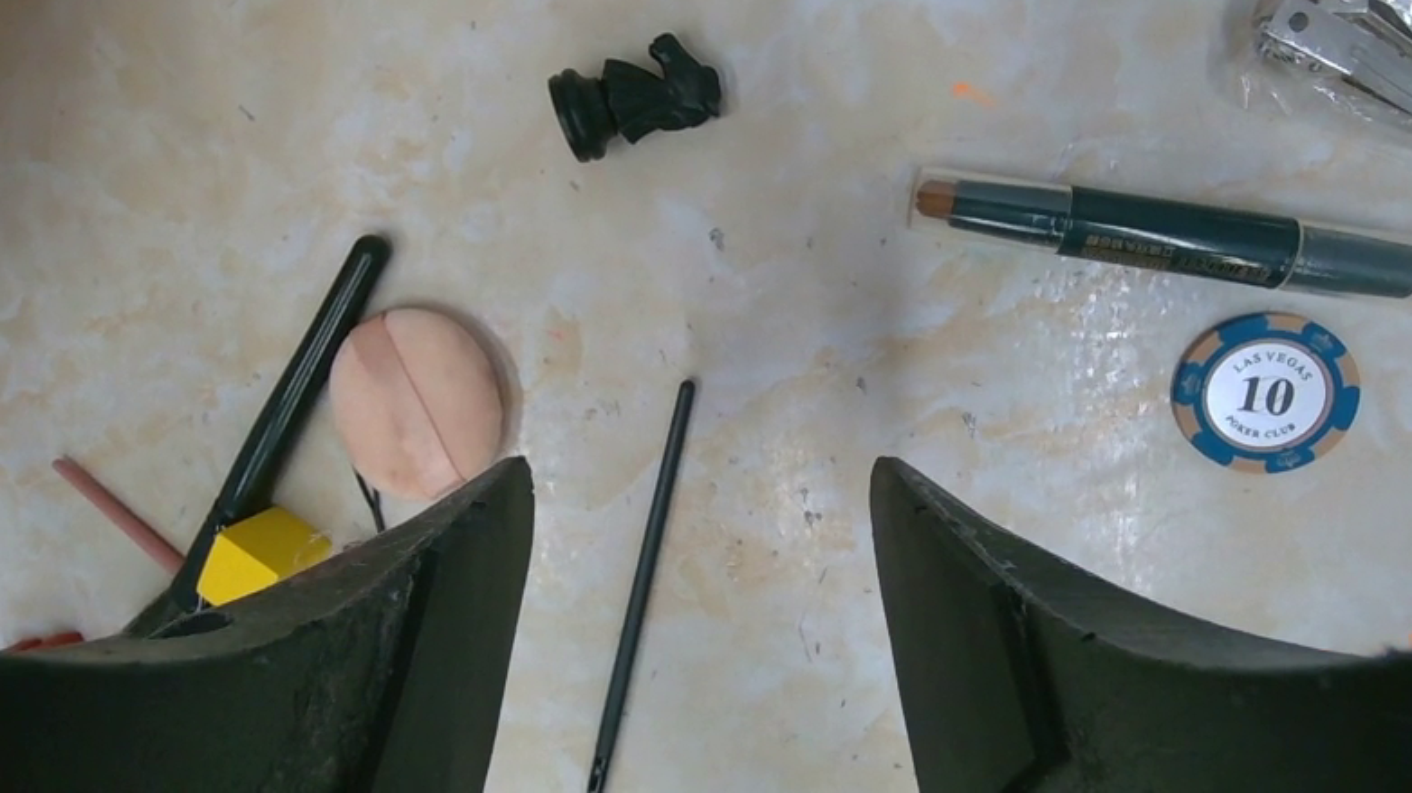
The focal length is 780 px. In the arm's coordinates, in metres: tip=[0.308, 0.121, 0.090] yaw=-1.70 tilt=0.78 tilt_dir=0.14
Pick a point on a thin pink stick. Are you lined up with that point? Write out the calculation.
Thin pink stick: at (65, 466)
Going straight down, the gripper lands at: (773, 406)
Error right in the image ≈ -0.264 m
Error up in the image ≈ -0.036 m
Image right, in the arm's axes = (cos(yaw), sin(yaw)) = (cos(-1.70), sin(-1.70)) = (-0.129, -0.992)
Image up, in the arm's axes = (-sin(yaw), cos(yaw)) = (0.992, -0.129)
Move = error right · image right + error up · image up = -0.264 · (-0.129, -0.992) + (-0.036) · (0.992, -0.129) = (-0.002, 0.267) m
Target = tip + move = (0.308, 0.121) + (-0.002, 0.267) = (0.306, 0.388) m
Length of the move = √((-0.002)² + 0.267²) = 0.267 m
Lined up (within 0.02 m)? 0.267 ≥ 0.02, so no
